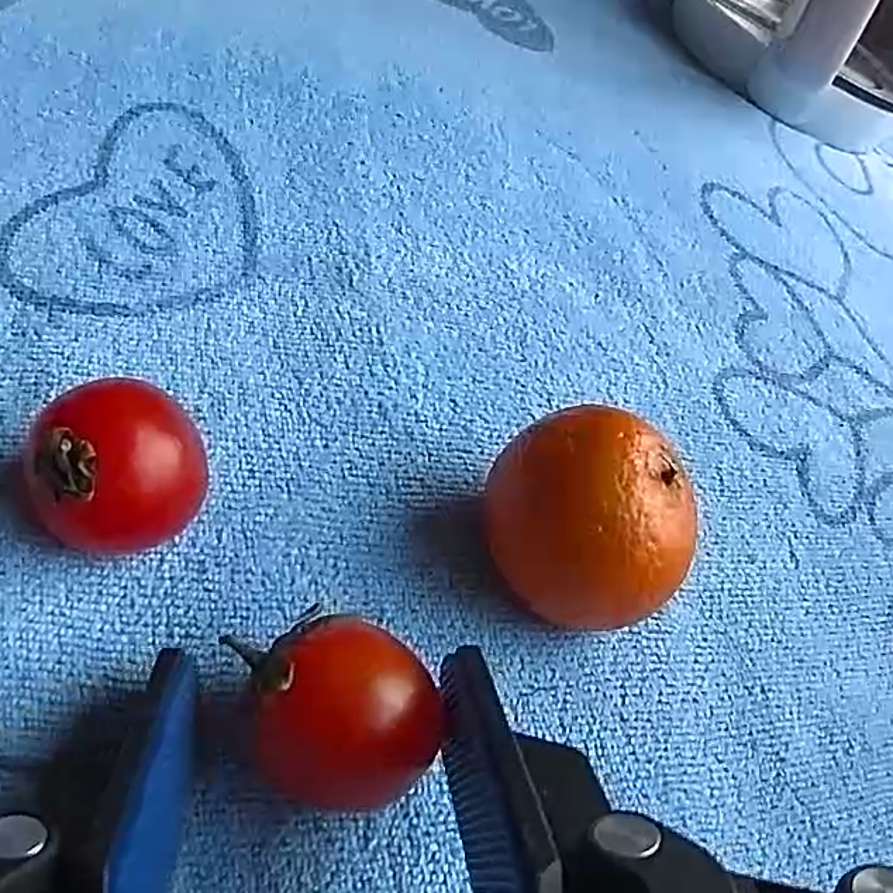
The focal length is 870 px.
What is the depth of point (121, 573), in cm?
13.5
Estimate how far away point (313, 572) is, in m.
0.144
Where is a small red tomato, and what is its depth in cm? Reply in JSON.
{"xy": [347, 720], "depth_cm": 10.9}
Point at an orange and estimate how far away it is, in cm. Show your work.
Pixel: (590, 516)
Endpoints: (565, 409), (614, 629)
Apparent size = sqrt((614 - 565)**2 + (629 - 409)**2) = 225 px
Physical size ~ 3.8 cm
Distance from the camera = focal length * physical size / apparent size = 870 * 3.8 / 225 = 14.7 cm
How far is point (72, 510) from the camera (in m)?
0.123
